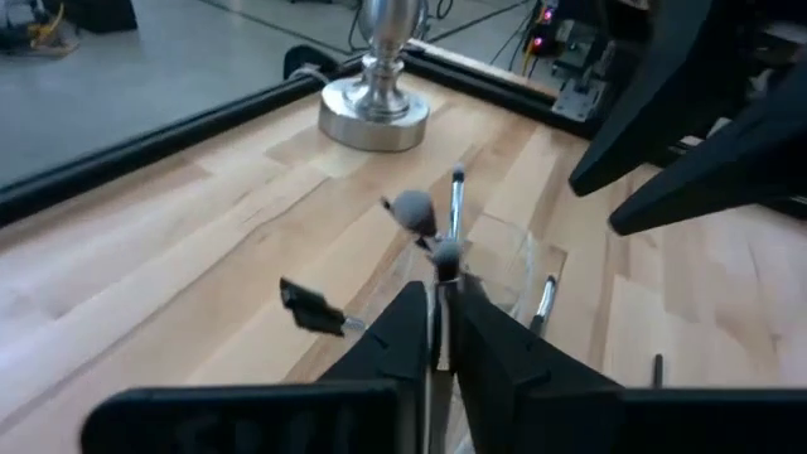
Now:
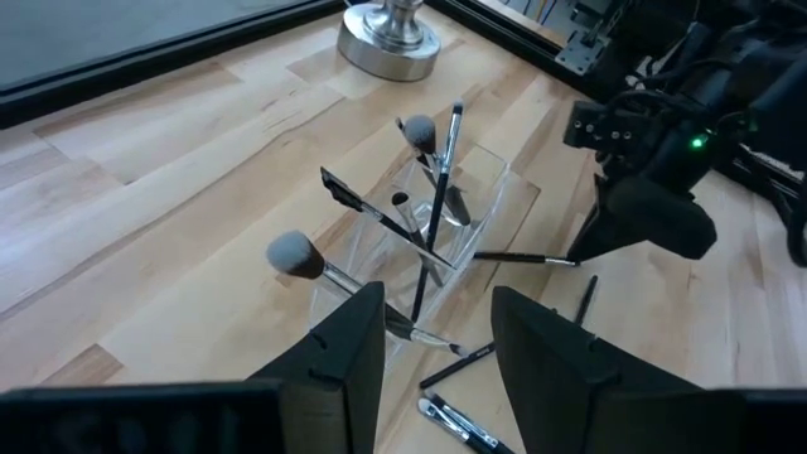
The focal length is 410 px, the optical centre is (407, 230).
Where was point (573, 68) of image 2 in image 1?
[572, 116]
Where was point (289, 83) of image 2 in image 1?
[265, 170]
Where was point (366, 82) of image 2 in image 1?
[352, 158]
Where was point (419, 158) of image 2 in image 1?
[417, 242]
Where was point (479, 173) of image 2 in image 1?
[493, 244]
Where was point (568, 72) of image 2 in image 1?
[568, 121]
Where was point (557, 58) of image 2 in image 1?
[554, 108]
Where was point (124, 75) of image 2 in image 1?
[73, 183]
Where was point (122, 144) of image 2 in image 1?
[62, 264]
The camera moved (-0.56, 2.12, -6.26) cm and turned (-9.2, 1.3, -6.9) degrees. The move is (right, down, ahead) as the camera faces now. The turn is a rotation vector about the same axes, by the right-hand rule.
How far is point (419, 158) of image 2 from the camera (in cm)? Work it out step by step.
Match in image 1: (417, 242)
Lens distortion: small
Without the rotation = (417, 242) rotated by (9.2, -1.3, 6.9) degrees = (410, 177)
Disparity in y = 177 − 158 = 19 px
Pixels from centre = 177 − 230 = -53 px
Depth = (focal length × move down − pixels from centre × move ahead) ÷ disparity = (410 × 2.12 − (-53) × (-6.26)) ÷ 19 = (869.2 − 331.78) ÷ 19 = 537.42 ÷ 19 = 28.3 cm
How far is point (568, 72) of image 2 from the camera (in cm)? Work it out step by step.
Match in image 1: (568, 121)
Lens distortion: small
Without the rotation = (568, 121) rotated by (9.2, -1.3, 6.9) degrees = (582, 69)
Disparity in x = 582 − 568 = 14 px
Pixels from centre = 582 − 407 = 175 px
Depth = (focal length × move right − pixels from centre × move ahead) ÷ disparity = (410 × (-0.56) − 175 × (-6.26)) ÷ 14 = (-229.6 − (-1095.5)) ÷ 14 = 865.9 ÷ 14 = 61.9 cm
